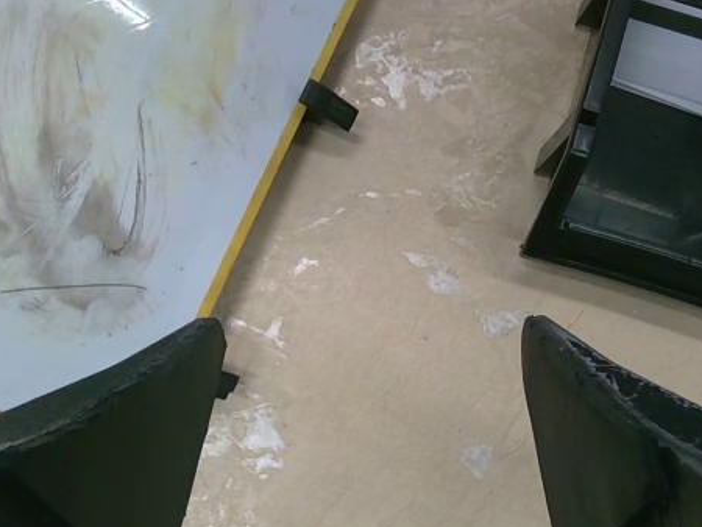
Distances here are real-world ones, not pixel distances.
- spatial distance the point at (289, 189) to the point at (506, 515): 20.3 cm.
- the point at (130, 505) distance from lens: 10.0 cm.
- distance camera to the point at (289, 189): 33.2 cm.
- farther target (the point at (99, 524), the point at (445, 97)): The point at (445, 97).
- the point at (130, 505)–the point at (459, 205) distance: 25.3 cm.
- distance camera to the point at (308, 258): 32.8 cm.
